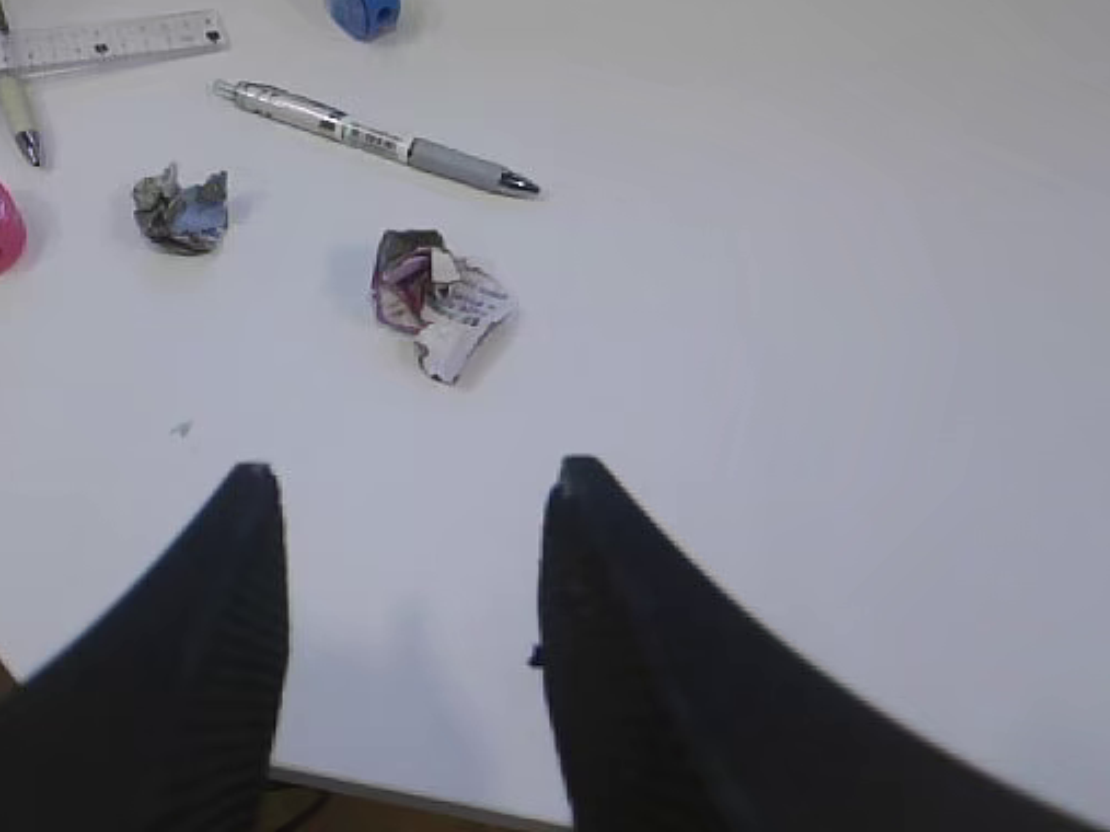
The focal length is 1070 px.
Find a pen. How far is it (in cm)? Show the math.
Location: (266, 99)
Opposite edges: (216, 84), (538, 192)
Apparent size = √((538 - 216)² + (192 - 84)²) = 340 px
Real size ≈ 15.1 cm
Depth = focal length · real size / apparent size = 1070 · 15.1 / 340 = 47.5 cm
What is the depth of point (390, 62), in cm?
48.7
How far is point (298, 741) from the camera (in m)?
0.312
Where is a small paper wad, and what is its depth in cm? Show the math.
Location: (436, 296)
Opposite edges: (377, 256), (480, 342)
Apparent size = √((480 - 377)² + (342 - 256)²) = 134 px
Real size ≈ 4.8 cm
Depth = focal length · real size / apparent size = 1070 · 4.8 / 134 = 38.3 cm
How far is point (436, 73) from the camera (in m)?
0.482
